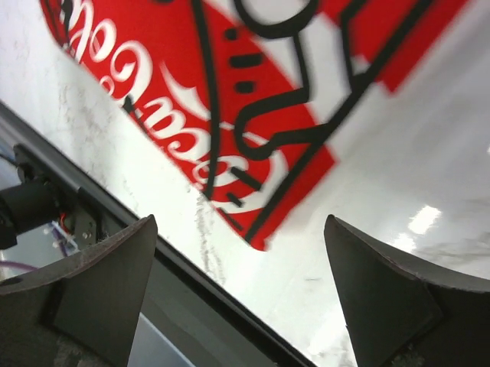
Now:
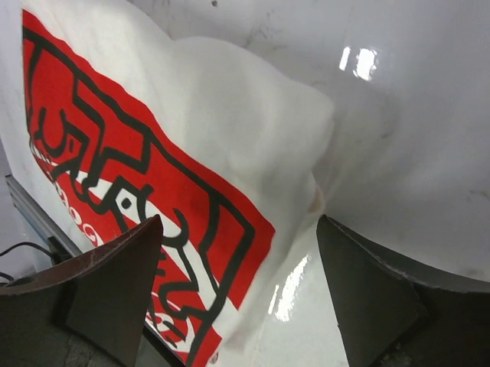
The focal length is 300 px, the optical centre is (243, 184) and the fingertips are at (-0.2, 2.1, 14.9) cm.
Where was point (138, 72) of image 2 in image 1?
out of view
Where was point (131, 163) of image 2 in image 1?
out of view
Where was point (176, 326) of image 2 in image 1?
[249, 173]
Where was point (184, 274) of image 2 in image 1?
[289, 79]
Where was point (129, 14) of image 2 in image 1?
out of view
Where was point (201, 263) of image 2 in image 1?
[331, 49]
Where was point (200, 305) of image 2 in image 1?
[307, 123]
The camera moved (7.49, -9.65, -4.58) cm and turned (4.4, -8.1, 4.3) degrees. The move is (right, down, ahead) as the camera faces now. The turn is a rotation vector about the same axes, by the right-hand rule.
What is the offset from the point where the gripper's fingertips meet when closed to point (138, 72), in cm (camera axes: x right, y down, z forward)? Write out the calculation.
Match in image 1: out of view, so can't triangulate
Depth by eye ≈ 15.0 cm
Right of the camera = (x - centre x) * depth / focal length = (138 - 243) * 15.0 / 300 = -5.2 cm
Down from the camera = (y - centre y) * depth / focal length = (72 - 184) * 15.0 / 300 = -5.6 cm
Offset = (right, down, depth) - fingertips = (-5.2, -5.6, 15.0) - (-0.2, 2.1, 14.9) = (-5.0, -7.7, 0.1) cm
Between the fingers? no
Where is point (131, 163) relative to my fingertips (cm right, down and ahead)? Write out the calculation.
Match in image 1: out of view, so can't triangulate
Depth by eye ≈ 17.6 cm
Right of the camera = (x - centre x) * depth / focal length = (131 - 243) * 17.6 / 300 = -6.6 cm
Down from the camera = (y - centre y) * depth / focal length = (163 - 184) * 17.6 / 300 = -1.2 cm
Offset = (right, down, depth) - fingertips = (-6.6, -1.2, 17.6) - (-0.2, 2.1, 14.9) = (-6.4, -3.3, 2.7) cm
Between the fingers? no
